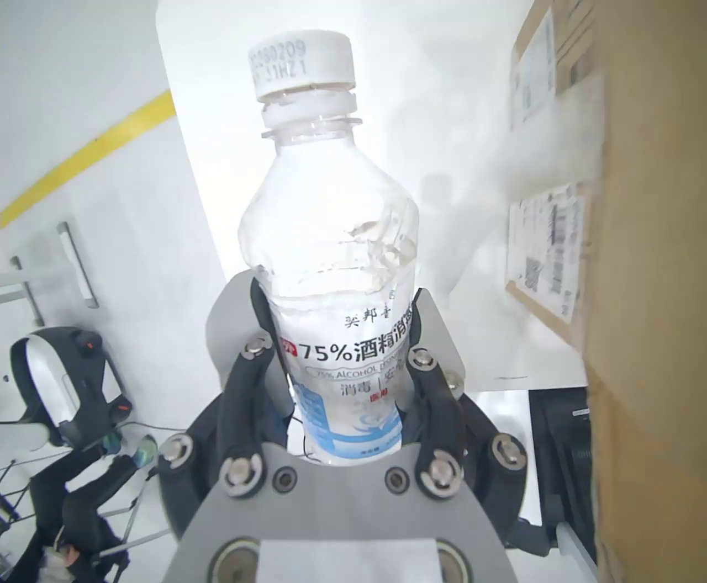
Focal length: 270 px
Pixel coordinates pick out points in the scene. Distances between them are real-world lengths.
> Distance of point (x=202, y=380) relative to point (x=558, y=365)? Roughly is fine.
58 inches
> From where the camera is, is point (x=260, y=432) the more distant one compared to point (x=503, y=184)? True or false?
false
> Depth difference? point (x=167, y=133) vs. point (x=558, y=365). Roughly is fine.
Roughly 28 inches farther from the camera.
> Range to point (x=202, y=380)? Roughly is fine.
About 53 inches.
> Less than 1.7 inches between the lens and point (x=307, y=163)? True or false?
false
